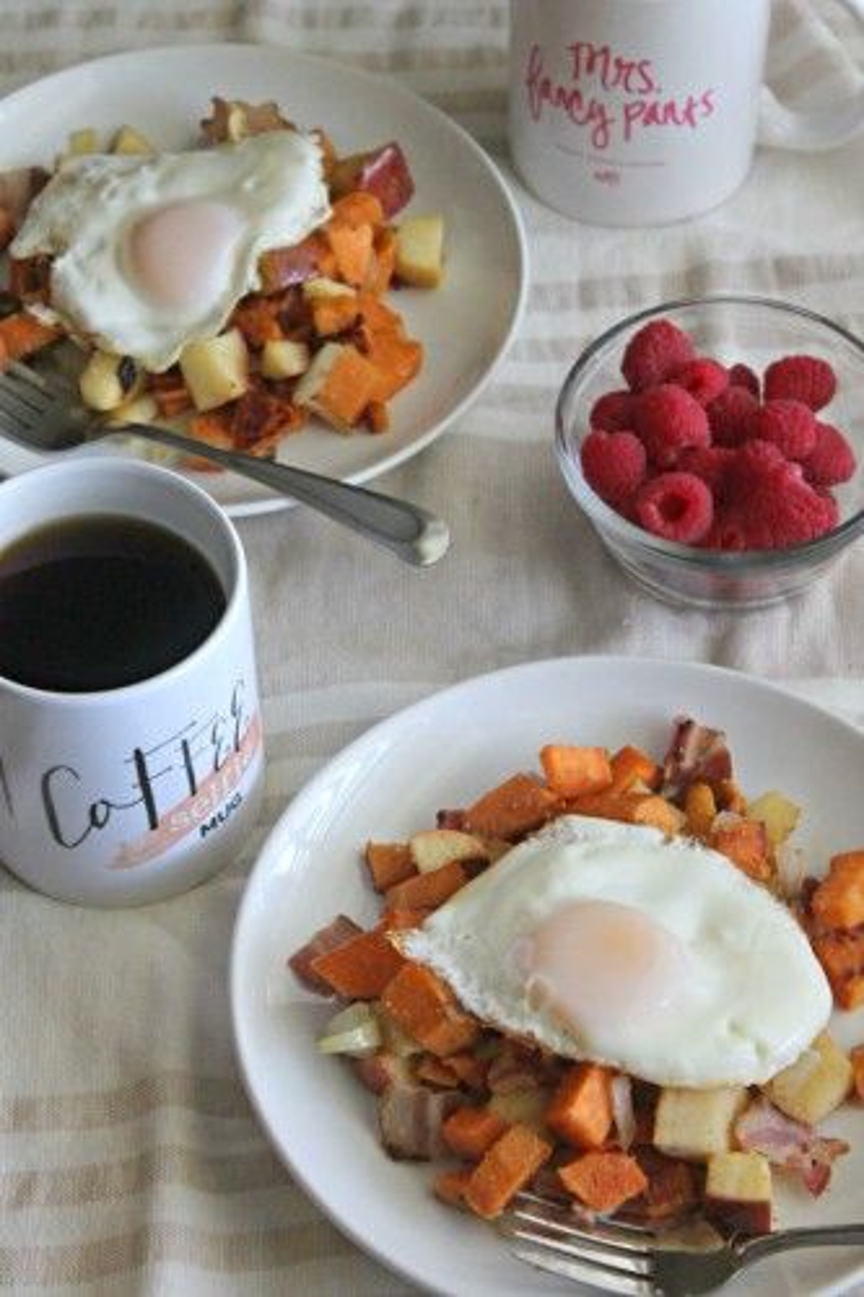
Q1. What's the camera depth reading for the raspberry near <787, 514> (inches)? Format: JSON
A1. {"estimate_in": 39.2}

Q2. Length of the straight line joining the diced apple piece near <813, 1082> and the fried egg near <629, 955> (inches)? Format: JSON
A2. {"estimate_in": 2.4}

Q3. Give an estimate of the distance between the sweet potato cube near <504, 1171> and the pile of raspberry near <717, 447>. I need it in inches. Format: JSON
A3. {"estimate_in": 11.8}

Q4. What distance separates the point at <120, 1025> from the camera (inches)? Format: JSON
A4. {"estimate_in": 36.3}

Q5. which one is more distant the bacon piece near <790, 1145> or the point at <442, 455>
Format: JSON
A5. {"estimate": "point at <442, 455>"}

